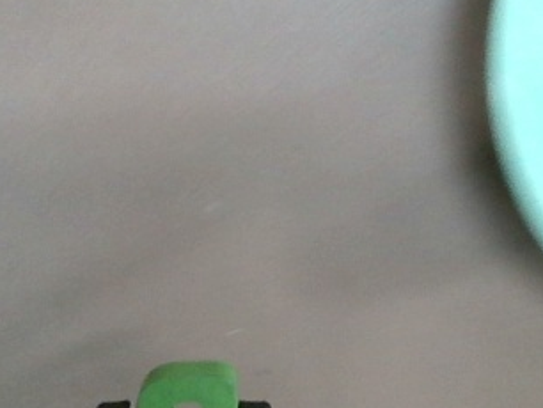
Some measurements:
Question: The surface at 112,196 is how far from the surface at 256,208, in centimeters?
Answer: 4.9 cm.

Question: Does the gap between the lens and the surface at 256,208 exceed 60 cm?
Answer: No.

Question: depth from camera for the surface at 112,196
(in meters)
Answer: 0.230 m.

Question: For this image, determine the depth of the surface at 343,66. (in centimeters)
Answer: 22.5 cm.

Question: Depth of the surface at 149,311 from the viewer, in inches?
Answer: 9.4 in.

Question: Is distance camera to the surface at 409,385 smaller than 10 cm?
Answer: No.

